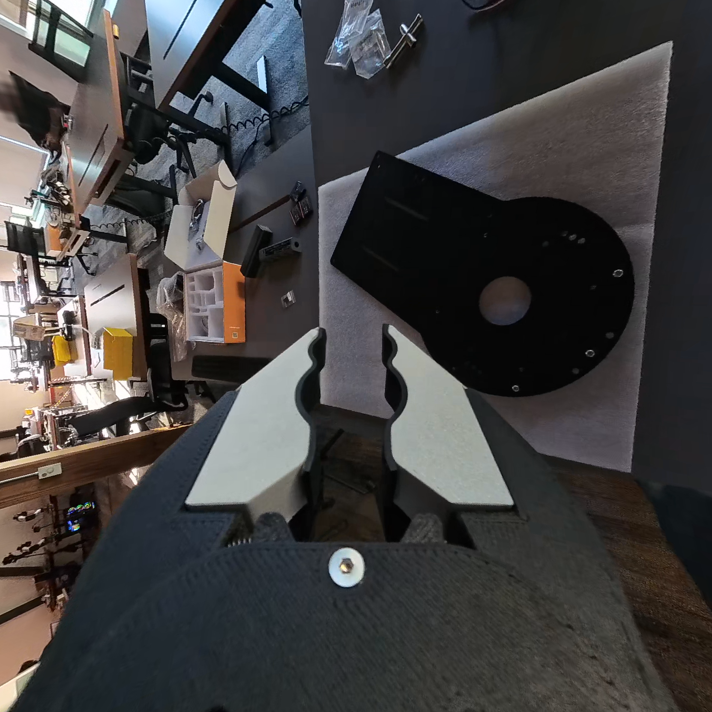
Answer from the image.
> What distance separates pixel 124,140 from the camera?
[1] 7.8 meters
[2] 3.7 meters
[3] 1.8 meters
[3] 1.8 meters
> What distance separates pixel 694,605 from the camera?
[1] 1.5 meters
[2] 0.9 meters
[2] 0.9 meters
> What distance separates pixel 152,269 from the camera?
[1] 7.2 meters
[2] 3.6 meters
[2] 3.6 meters
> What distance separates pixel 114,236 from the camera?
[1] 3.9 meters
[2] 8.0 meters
[1] 3.9 meters
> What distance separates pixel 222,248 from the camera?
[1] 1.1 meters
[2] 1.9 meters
[1] 1.1 meters
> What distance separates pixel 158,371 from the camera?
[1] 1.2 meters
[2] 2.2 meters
[2] 2.2 meters
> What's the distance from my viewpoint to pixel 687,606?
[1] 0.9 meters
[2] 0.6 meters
[1] 0.9 meters
